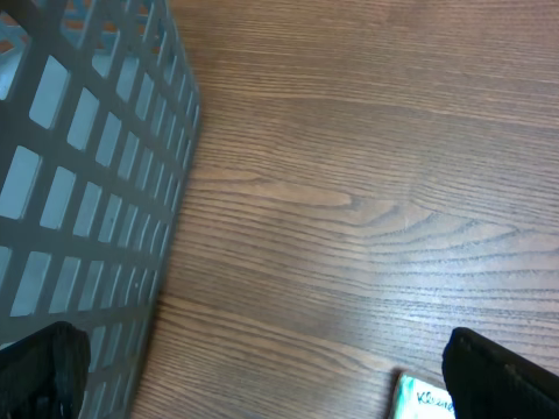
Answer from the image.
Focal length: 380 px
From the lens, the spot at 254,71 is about 370 millimeters away.
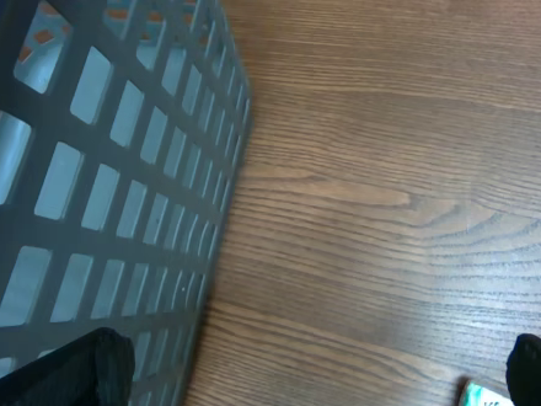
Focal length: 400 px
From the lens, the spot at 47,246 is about 152 millimeters away.
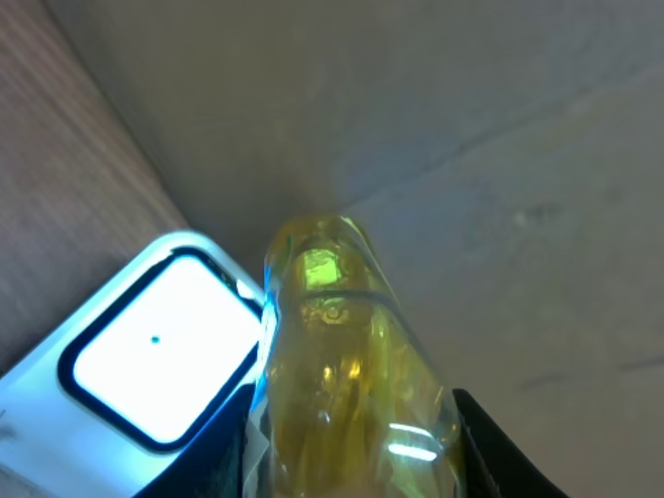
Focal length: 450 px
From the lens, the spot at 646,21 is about 161 millimeters away.
